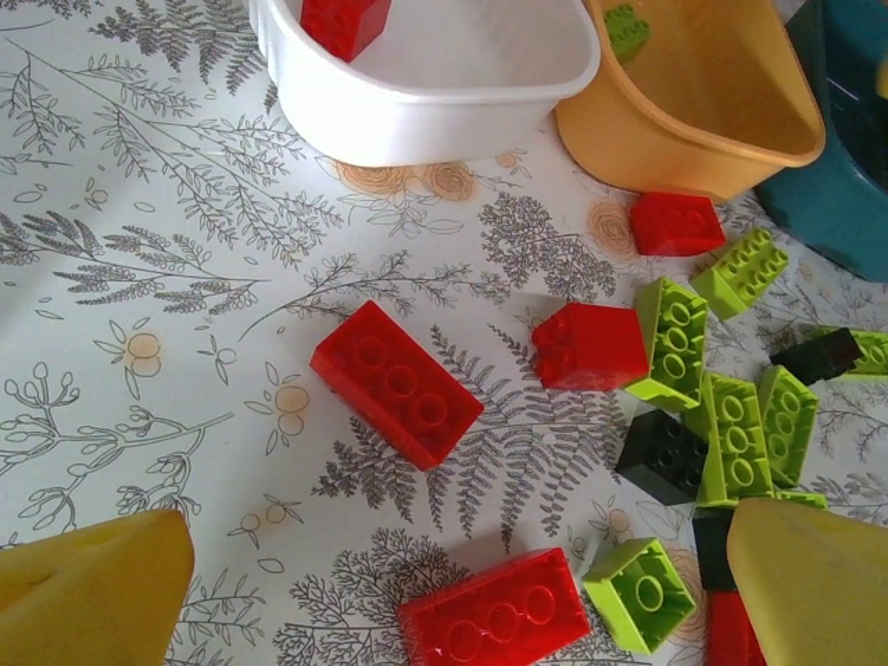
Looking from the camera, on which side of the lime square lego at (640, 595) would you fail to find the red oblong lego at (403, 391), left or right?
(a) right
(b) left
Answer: a
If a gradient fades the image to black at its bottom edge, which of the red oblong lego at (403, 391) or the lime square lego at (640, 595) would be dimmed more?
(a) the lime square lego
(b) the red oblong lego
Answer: a
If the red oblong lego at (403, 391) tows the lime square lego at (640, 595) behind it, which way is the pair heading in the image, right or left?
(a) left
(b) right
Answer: a
